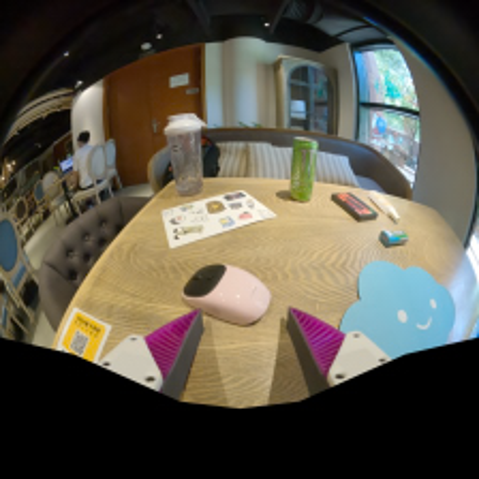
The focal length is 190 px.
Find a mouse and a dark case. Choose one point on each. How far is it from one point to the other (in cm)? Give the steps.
Mouse: pixel (227, 291), depth ≈ 19.5 cm
Dark case: pixel (353, 206), depth ≈ 38.4 cm
Offset across the image ≈ 31.6 cm
Depth offset = 38.4 - 19.5 = 18.9 cm
Straight-line distance = √(offset across the image² + depth offset²) = √(31.6² + 18.9²) = 36.8 cm
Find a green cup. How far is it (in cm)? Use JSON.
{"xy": [302, 167], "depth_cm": 38.2}
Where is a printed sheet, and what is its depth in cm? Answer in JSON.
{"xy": [217, 212], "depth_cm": 39.6}
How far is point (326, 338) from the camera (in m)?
0.095
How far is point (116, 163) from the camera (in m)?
2.675
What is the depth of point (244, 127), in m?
1.384
